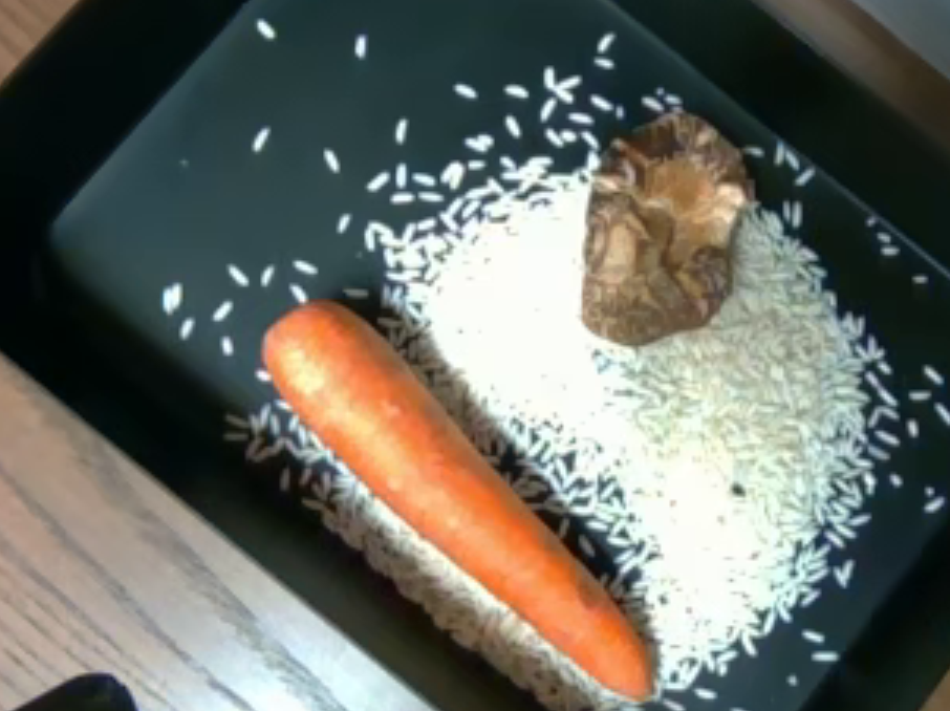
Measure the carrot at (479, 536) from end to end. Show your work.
Real size ≈ 12.9 cm
Endpoints: (288, 316), (617, 694)
Size in the image = √((617 - 288)² + (694 - 316)²) = 501 px
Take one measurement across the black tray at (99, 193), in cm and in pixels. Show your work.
Real size ≈ 19.3 cm
Endpoints: (302, 594), (766, 18)
Size in the image = √((766 - 302)² + (594 - 18)²) = 740 px
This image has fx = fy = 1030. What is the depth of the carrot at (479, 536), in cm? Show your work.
Distance from the camera = focal length × real size / size in the image = 1030 × 12.9 / 501 = 26.5 cm
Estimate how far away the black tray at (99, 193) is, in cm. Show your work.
Distance from the camera = focal length × real size / size in the image = 1030 × 19.3 / 740 = 26.9 cm
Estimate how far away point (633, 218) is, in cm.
26.8
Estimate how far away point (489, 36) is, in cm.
29.4
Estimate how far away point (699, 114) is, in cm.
29.6
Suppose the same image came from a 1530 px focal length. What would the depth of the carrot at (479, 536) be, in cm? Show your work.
Distance from the camera = focal length × real size / size in the image = 1530 × 12.9 / 501 = 39.4 cm
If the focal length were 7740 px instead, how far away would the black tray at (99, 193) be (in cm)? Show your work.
Distance from the camera = focal length × real size / size in the image = 7740 × 19.3 / 740 = 201.9 cm
